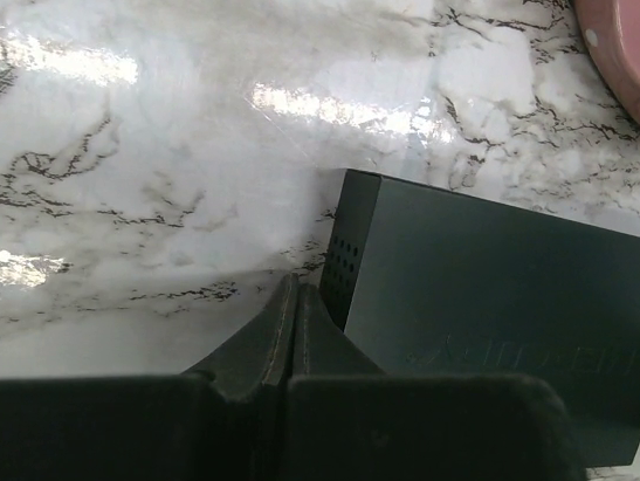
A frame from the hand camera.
When you look at this picture and think about how far things are from the camera, which would you say is nearer, the spot at pixel (411, 240) or the spot at pixel (577, 354)? -> the spot at pixel (411, 240)
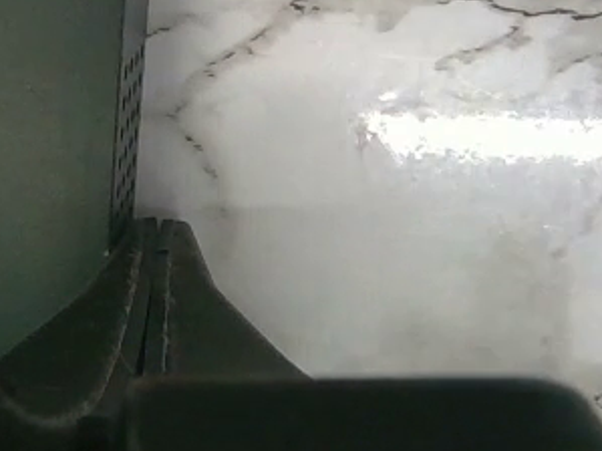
When you look at this picture and think about how far things are from the camera, which would you say is nearer, the spot at pixel (542, 145) or the spot at pixel (97, 103)? -> the spot at pixel (97, 103)
